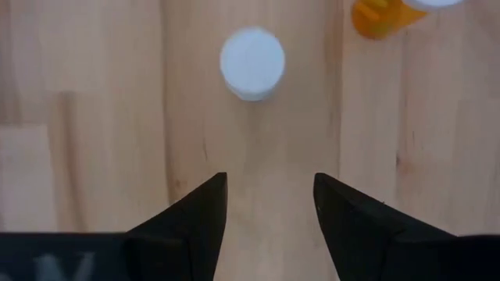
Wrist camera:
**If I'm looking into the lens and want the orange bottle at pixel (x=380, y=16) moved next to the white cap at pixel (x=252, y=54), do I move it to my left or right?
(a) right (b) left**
a

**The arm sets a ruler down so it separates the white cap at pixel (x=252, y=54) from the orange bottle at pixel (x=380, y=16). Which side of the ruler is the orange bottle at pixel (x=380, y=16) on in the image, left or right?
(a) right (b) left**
a

